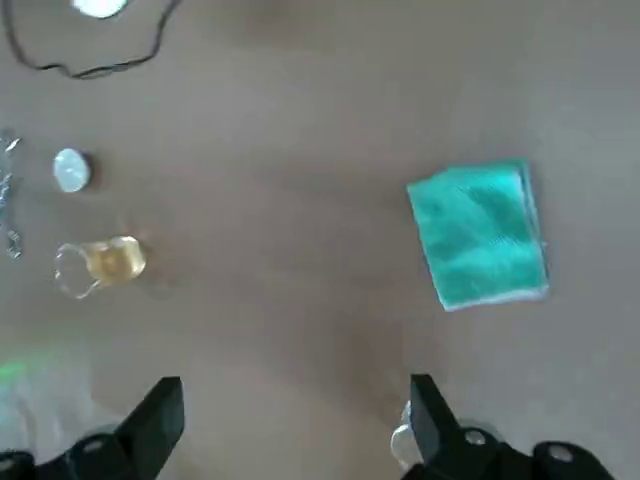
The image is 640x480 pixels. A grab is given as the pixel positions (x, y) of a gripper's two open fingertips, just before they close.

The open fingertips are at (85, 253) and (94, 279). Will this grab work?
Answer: No

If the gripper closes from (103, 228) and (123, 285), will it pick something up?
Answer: No

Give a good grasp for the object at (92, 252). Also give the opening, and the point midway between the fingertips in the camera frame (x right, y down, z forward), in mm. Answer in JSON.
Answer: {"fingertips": [[80, 239], [98, 293]], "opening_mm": 86, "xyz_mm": [-354, 38, 588]}

